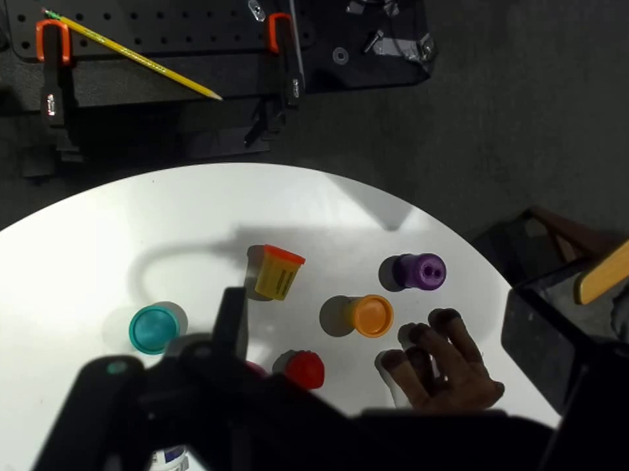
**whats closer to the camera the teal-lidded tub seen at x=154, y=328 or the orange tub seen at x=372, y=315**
The teal-lidded tub.

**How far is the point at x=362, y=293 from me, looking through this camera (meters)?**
Maybe 0.622 m.

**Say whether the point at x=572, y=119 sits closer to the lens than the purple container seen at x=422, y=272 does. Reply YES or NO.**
NO

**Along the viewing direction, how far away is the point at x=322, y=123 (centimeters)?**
Estimated at 133.8 cm.

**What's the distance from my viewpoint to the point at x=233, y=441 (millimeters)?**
Approximately 96 mm.

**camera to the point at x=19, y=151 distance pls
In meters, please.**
About 1.076 m from the camera.

